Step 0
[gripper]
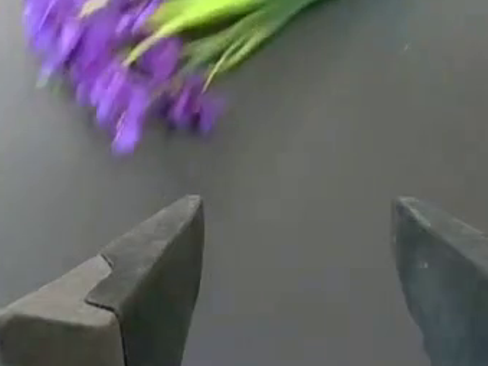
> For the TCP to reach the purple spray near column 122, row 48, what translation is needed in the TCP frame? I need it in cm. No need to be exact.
left: 8 centimetres; up: 2 centimetres; forward: 13 centimetres
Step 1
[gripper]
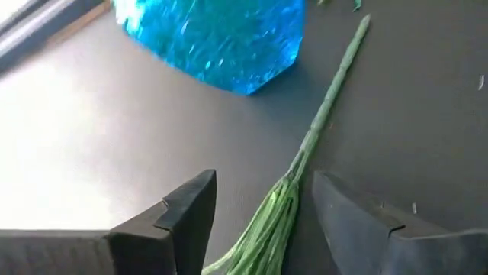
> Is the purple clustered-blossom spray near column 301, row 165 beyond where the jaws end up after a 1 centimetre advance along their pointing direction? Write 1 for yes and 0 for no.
1
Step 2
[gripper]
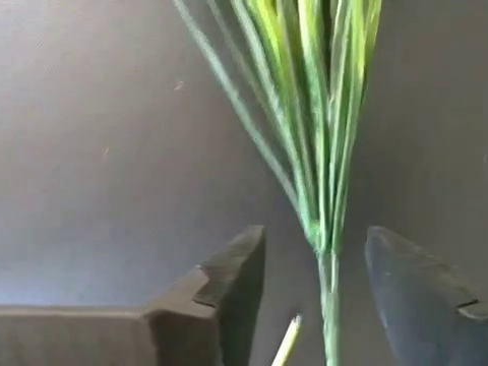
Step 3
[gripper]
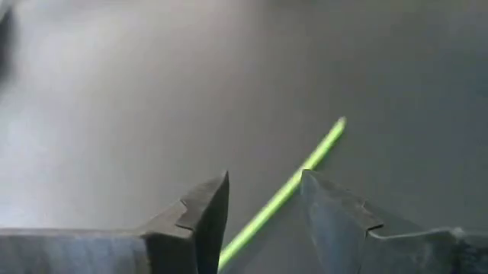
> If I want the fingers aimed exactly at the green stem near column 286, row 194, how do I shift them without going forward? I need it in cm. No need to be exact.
right: 2 centimetres; down: 3 centimetres
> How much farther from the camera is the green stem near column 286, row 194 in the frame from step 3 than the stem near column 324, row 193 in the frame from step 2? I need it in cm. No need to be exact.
3 centimetres
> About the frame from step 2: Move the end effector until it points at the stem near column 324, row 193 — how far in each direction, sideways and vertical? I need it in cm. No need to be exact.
right: 0 centimetres; up: 1 centimetre
